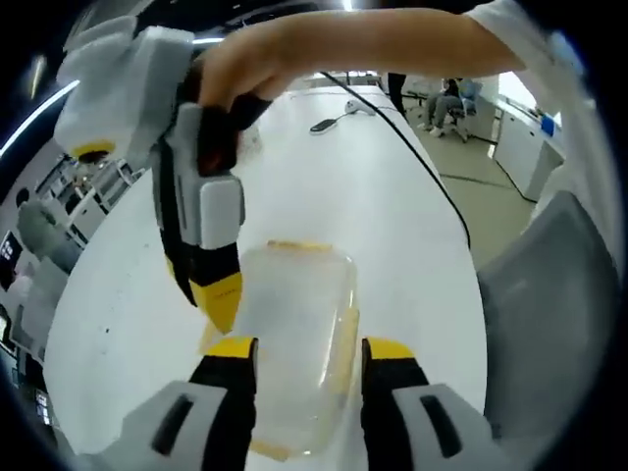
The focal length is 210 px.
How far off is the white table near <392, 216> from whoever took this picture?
About 11.5 inches.
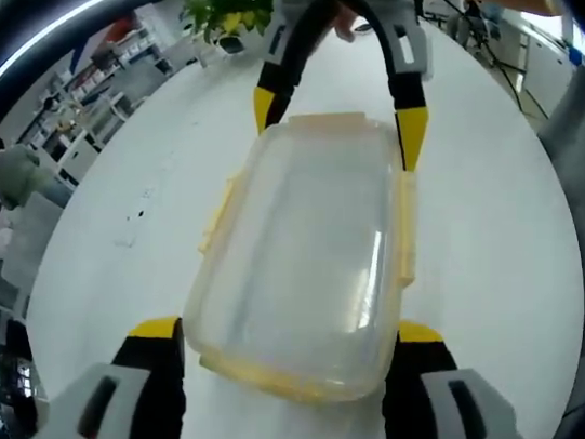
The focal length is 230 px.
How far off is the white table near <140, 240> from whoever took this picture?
About 10.3 inches.
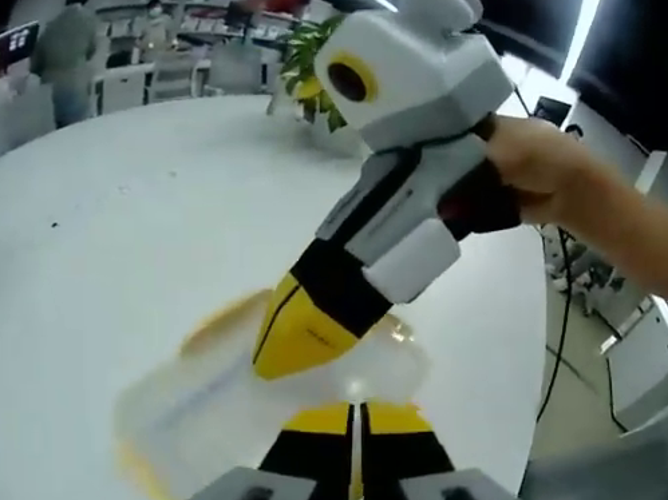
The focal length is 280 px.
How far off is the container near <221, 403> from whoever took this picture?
About 6.7 inches.
